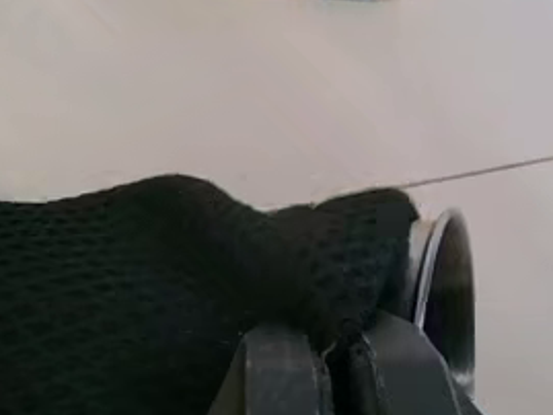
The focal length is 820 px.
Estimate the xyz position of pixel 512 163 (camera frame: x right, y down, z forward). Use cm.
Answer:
(10.2, -1.9, 35.7)

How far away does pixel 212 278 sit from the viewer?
0.369 feet

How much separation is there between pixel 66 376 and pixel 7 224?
3.5cm

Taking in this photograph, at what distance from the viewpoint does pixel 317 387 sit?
0.245 feet

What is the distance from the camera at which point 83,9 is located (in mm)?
275

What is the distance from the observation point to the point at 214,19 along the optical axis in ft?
1.039

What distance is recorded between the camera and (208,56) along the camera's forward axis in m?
0.294

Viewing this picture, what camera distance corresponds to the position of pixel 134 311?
111mm

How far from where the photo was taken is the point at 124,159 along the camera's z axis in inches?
9.03

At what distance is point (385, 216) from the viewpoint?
109mm

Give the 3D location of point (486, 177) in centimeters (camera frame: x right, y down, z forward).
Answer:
(8.5, -1.2, 33.5)

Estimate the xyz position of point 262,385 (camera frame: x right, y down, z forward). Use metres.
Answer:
(-0.001, 0.016, 0.074)

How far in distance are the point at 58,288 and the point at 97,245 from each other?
0.038ft

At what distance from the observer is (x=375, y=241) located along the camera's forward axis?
102mm
